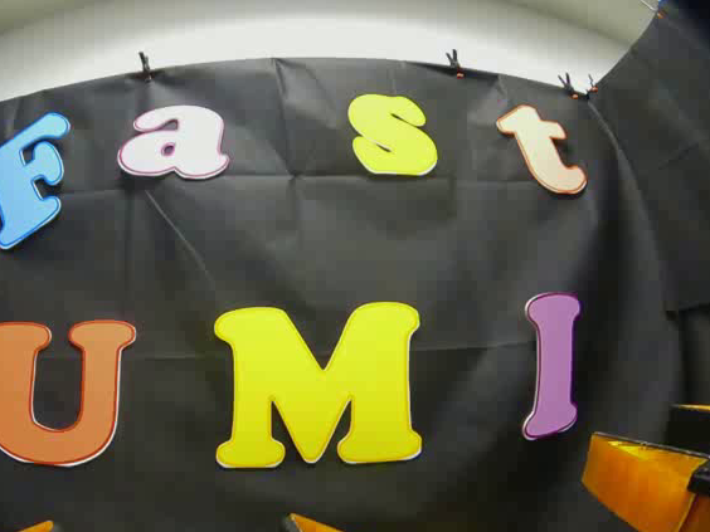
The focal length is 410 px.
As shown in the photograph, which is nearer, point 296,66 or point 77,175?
point 77,175

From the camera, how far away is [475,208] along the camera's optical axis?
84.3 centimetres

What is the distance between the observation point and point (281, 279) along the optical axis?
685 mm

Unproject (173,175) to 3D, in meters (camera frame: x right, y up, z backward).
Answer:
(-0.342, 0.217, -0.731)

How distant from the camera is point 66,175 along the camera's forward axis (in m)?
0.650

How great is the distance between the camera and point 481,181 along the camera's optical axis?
877mm

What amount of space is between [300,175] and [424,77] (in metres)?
0.549

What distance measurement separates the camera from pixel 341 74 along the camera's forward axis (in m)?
0.947

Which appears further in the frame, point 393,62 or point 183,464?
point 393,62

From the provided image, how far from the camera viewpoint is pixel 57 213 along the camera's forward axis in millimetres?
619

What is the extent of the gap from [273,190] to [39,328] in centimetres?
53.6

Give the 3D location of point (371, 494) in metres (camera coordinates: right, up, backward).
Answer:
(0.064, -0.402, -0.564)

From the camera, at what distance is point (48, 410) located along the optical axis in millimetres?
472

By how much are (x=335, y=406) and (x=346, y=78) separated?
855mm

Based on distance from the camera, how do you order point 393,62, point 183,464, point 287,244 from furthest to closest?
point 393,62
point 287,244
point 183,464

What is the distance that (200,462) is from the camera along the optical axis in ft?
1.683

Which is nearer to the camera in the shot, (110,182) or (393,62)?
(110,182)

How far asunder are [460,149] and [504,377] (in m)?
0.559

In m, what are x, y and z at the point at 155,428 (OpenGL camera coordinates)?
(-0.296, -0.288, -0.519)

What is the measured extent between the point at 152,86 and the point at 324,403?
86.0 cm

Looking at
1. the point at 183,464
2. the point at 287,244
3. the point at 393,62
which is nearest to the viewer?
the point at 183,464

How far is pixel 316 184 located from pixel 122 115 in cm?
46.2

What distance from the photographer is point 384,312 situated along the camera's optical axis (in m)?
0.695
